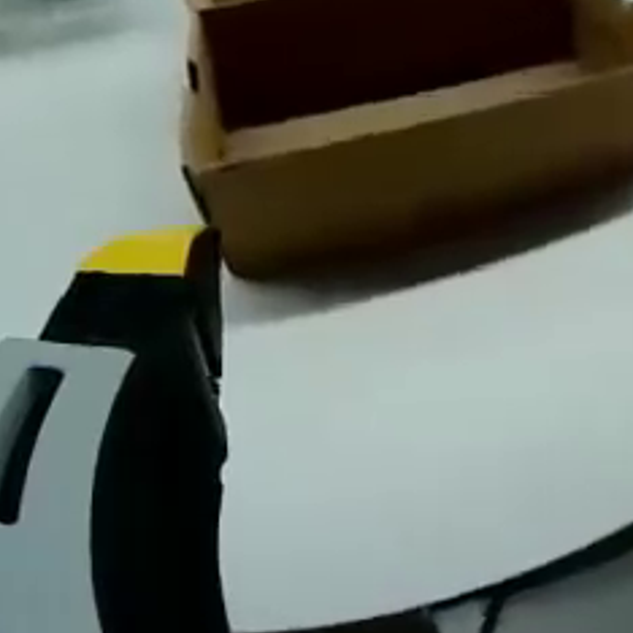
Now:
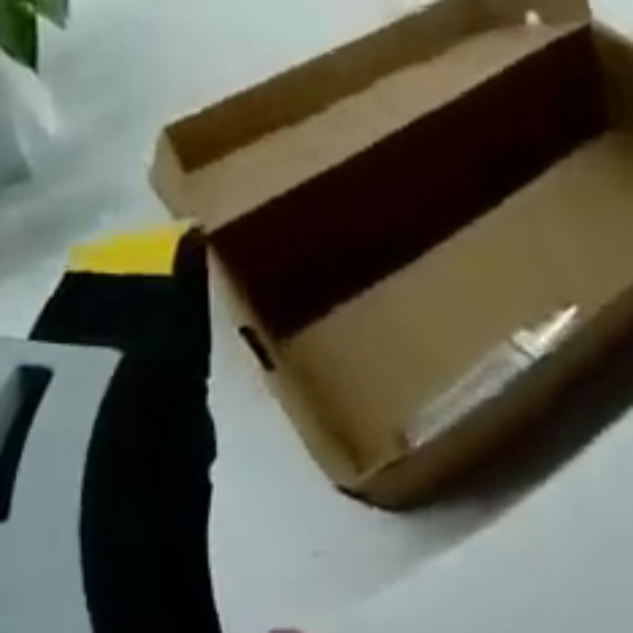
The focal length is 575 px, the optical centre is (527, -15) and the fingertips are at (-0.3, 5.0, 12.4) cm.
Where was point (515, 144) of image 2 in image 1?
[481, 36]
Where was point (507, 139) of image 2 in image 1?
[474, 27]
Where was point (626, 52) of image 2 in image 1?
out of view
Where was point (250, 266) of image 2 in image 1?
[229, 49]
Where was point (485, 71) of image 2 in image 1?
out of view
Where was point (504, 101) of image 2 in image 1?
out of view
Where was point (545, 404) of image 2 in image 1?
[410, 217]
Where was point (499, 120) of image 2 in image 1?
[469, 6]
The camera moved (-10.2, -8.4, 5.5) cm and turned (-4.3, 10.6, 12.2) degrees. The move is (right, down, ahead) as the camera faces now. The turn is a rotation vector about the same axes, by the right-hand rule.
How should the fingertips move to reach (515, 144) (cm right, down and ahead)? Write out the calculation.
Same point in image 1: (481, 36)
Lens distortion: small
Corrected for the turn = (481, 36) rotated by (4.3, -10.6, -12.2) degrees = (380, 14)
Parallax in x = 380 - 515 = -135 px
Pixels from centre = 380 - 527 = -147 px
Depth = (focal length * move right - pixels from centre * move ahead) / parallax = (575 * (-10.2) - (-147) * 5.5) / (-135) = (-5865 - (-808.5)) / (-135) = -5056.5 / (-135) = 37.5 cm
Right of the camera ≈ -0.8 cm
Down from the camera ≈ 10.6 cm
Offset = (right, down, depth) - fingertips = (-0.8, 10.6, 37.5) - (-0.3, 5.0, 12.4) = (-0.5, 5.6, 25.1) cm
Between the fingers? no
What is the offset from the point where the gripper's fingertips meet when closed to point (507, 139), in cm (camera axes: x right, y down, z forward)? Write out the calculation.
Same point in image 1: (474, 27)
Lens distortion: small
Corrected for the turn = (474, 27) rotated by (4.3, -10.6, -12.2) degrees = (371, 7)
Parallax in x = 371 - 507 = -136 px
Pixels from centre = 371 - 527 = -156 px
Depth = (focal length * move right - pixels from centre * move ahead) / parallax = (575 * (-10.2) - (-156) * 5.5) / (-136) = (-5865 - (-858)) / (-136) = -5007 / (-136) = 36.8 cm
Right of the camera ≈ -1.3 cm
Down from the camera ≈ 10.1 cm
Offset = (right, down, depth) - fingertips = (-1.3, 10.1, 36.8) - (-0.3, 5.0, 12.4) = (-1.0, 5.1, 24.4) cm
Between the fingers? no
